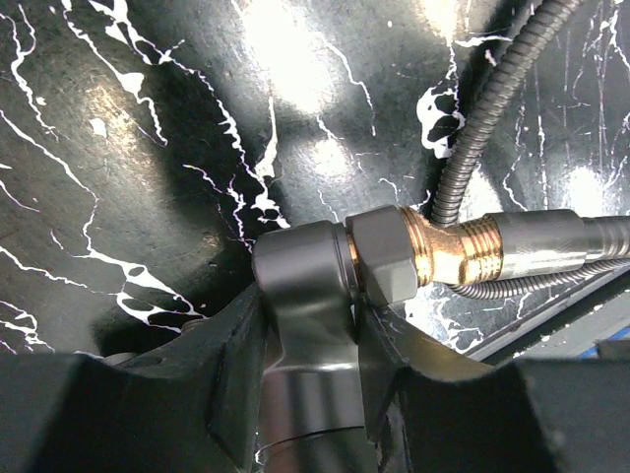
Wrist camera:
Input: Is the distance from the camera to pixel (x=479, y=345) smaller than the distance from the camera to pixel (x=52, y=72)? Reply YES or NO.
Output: NO
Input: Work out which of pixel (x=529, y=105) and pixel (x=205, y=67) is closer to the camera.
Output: pixel (x=205, y=67)
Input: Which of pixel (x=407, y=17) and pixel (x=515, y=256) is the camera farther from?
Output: pixel (x=407, y=17)
